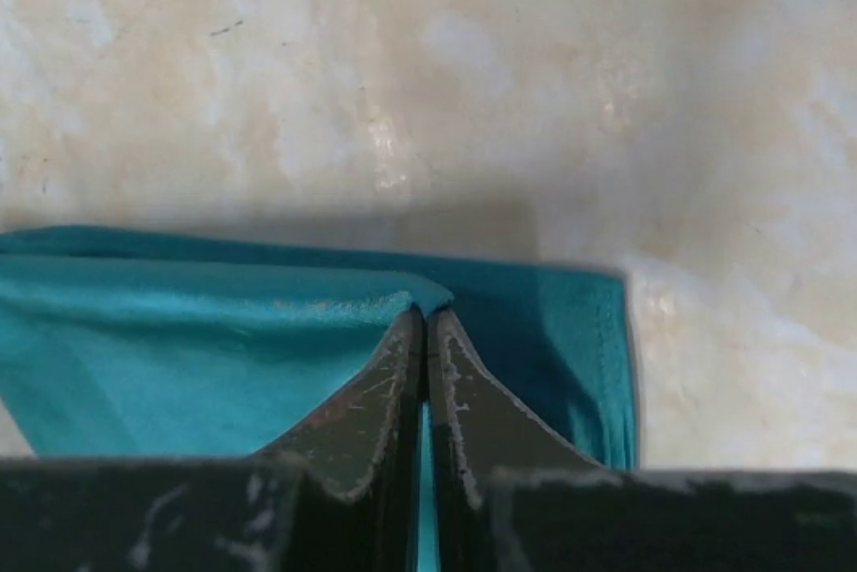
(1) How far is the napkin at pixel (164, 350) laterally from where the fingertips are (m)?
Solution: left: 0.090 m
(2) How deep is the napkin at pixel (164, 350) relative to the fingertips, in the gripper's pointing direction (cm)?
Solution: 3.8 cm
